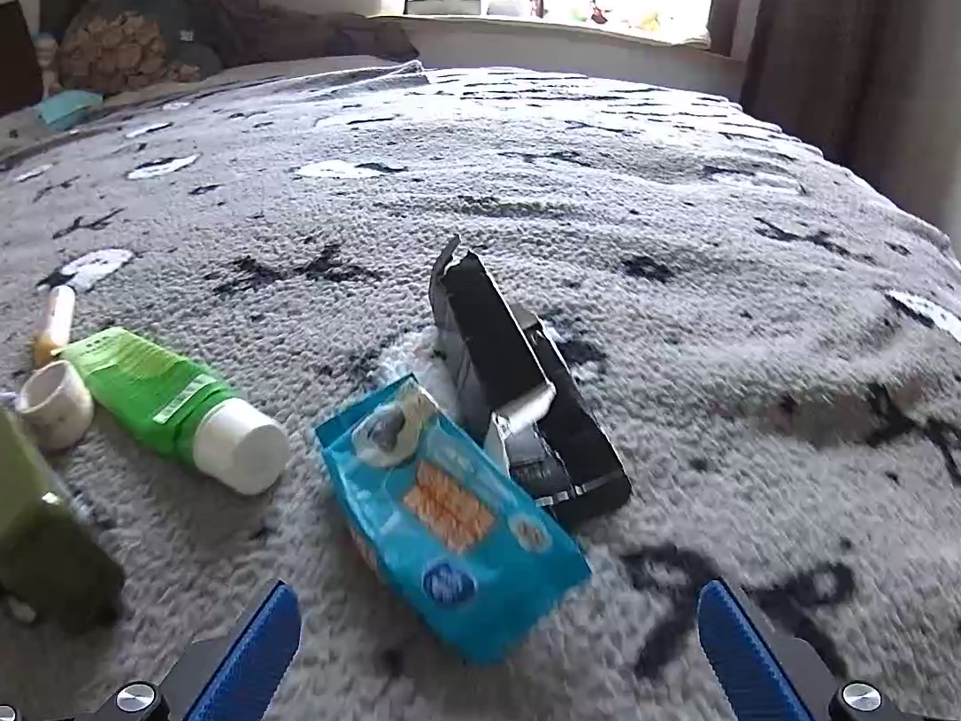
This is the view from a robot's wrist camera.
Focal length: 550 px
Q: Which of the nubbly grey fleece blanket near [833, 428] and the blue bag is at the greater distance from the camera?
A: The nubbly grey fleece blanket.
Q: How wide do my fingers need to spread to hold the blue bag?
A: 0.042m.
